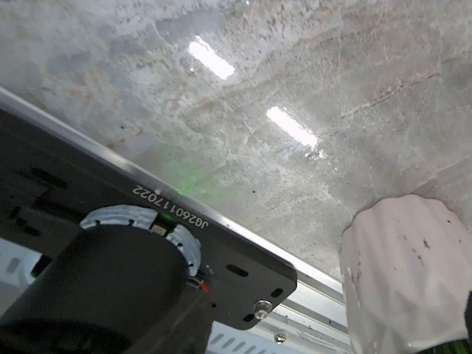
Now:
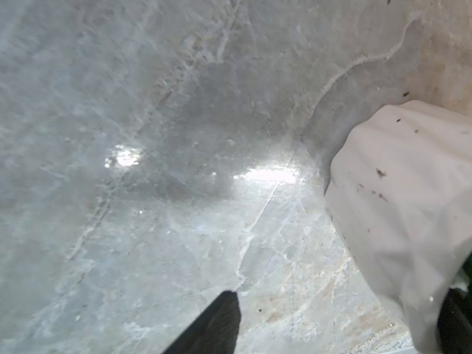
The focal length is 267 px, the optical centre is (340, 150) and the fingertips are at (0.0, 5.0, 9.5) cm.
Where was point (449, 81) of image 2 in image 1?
out of view
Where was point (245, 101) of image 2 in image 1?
out of view
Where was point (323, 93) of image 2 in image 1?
out of view
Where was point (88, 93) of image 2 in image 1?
[447, 16]
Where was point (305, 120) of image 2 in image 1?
out of view
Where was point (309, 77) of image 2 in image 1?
out of view
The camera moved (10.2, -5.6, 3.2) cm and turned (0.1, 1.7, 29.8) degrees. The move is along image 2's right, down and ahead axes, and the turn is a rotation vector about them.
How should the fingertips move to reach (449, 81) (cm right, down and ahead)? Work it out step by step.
In image 1: out of view, so can't triangulate
Estimated depth ≈ 15.1 cm
Right of the camera ≈ 6.2 cm
Down from the camera ≈ -3.7 cm
Offset = (right, down, depth) − fingertips = (6.2, -3.7, 15.1) − (0.0, 5.0, 9.5) = (6.2, -8.7, 5.6) cm
Between the fingers? no
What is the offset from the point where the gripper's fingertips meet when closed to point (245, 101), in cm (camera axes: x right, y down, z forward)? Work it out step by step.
In image 1: out of view, so can't triangulate
Estimated depth ≈ 11.5 cm
Right of the camera = (x − centre x) × depth / focal length = (245 − 340) × 11.5 / 267 = -4.1 cm
Down from the camera = (y − centre y) × depth / focal length = (101 − 150) × 11.5 / 267 = -2.1 cm
Offset = (right, down, depth) − fingertips = (-4.1, -2.1, 11.5) − (0.0, 5.0, 9.5) = (-4.1, -7.1, 2.0) cm
Between the fingers? no
